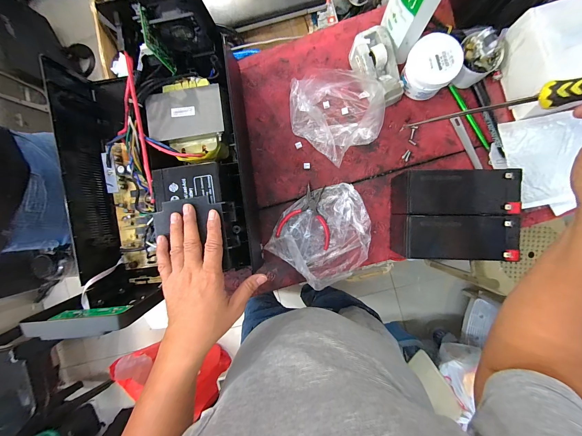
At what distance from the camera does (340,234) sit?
0.46 m

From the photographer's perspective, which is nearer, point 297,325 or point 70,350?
point 297,325

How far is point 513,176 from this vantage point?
1.144 feet

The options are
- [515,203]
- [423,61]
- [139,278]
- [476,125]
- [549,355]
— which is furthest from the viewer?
[139,278]

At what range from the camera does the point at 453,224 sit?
36.2 centimetres

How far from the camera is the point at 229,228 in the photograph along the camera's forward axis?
351mm

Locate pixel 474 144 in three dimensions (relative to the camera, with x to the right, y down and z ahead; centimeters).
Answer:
(31.3, -12.6, 44.0)

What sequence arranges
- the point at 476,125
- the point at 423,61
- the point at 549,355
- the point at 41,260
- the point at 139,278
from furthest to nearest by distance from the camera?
the point at 41,260 > the point at 139,278 > the point at 476,125 > the point at 423,61 > the point at 549,355

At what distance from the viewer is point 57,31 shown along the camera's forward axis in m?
1.37

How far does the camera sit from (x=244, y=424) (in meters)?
0.26

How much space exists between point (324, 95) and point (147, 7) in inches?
10.91

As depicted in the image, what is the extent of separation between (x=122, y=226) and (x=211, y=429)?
0.37 metres

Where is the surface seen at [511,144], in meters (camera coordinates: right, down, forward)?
(0.357, -0.120, 0.417)

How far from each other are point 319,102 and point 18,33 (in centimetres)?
160.4

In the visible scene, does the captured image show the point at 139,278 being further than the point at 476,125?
Yes

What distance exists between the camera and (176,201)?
0.35 m

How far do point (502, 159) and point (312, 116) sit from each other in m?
0.32

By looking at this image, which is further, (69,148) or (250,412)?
(69,148)

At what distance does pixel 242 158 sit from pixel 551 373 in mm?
440

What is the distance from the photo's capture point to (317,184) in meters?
0.47

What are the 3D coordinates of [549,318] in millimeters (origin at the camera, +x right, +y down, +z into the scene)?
(259, 101, 258)

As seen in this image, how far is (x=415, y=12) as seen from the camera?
345mm
